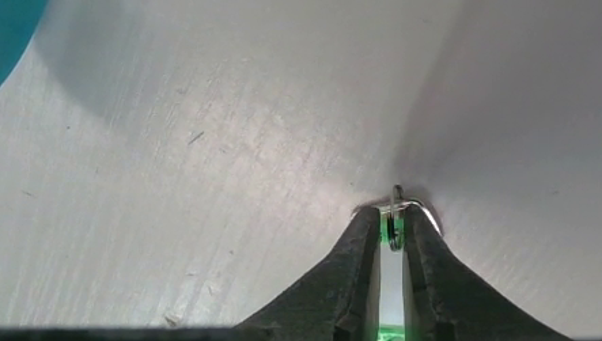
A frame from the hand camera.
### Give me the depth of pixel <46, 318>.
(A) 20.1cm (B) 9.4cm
A

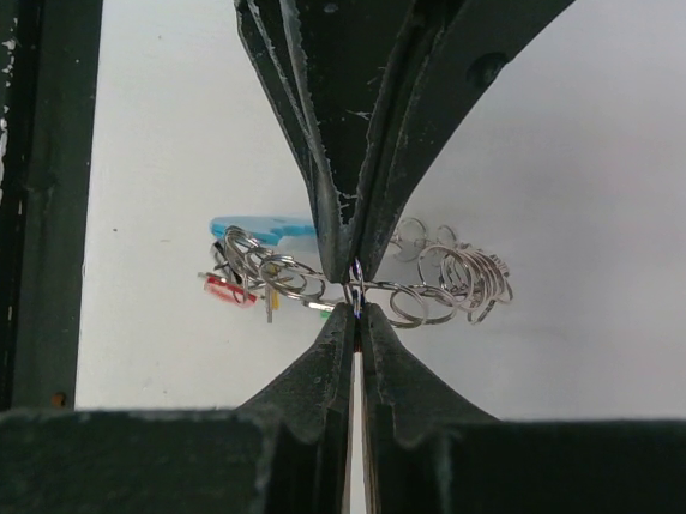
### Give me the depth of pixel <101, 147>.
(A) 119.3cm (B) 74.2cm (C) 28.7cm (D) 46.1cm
C

